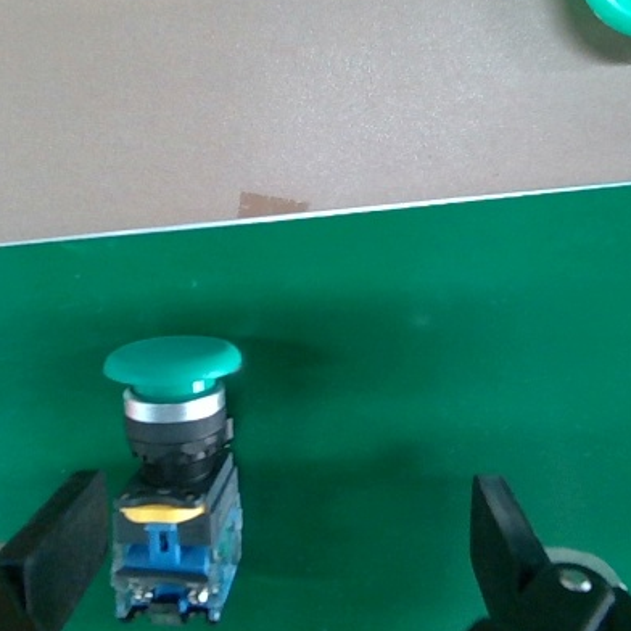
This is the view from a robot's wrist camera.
- In the real world, how long is the green button at x=176, y=367? Tell me briefly.
- Around 3.8 cm long.
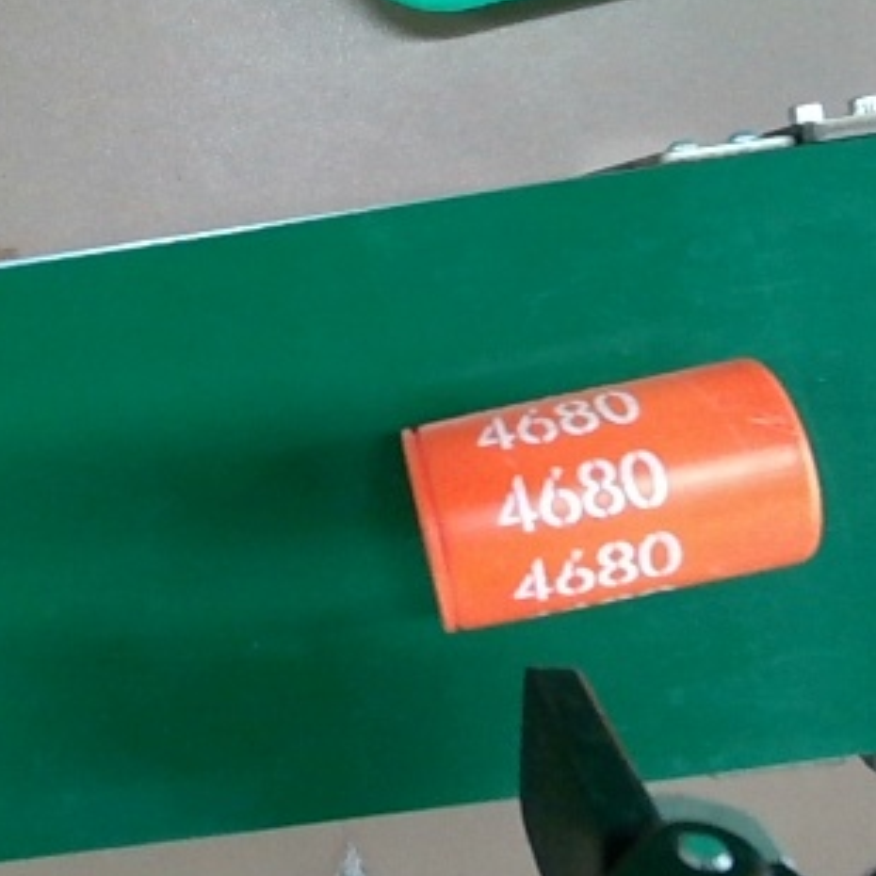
- In the real world, how long is the orange cylinder at x=668, y=478? Tell me briefly.
- Around 7.9 cm long.
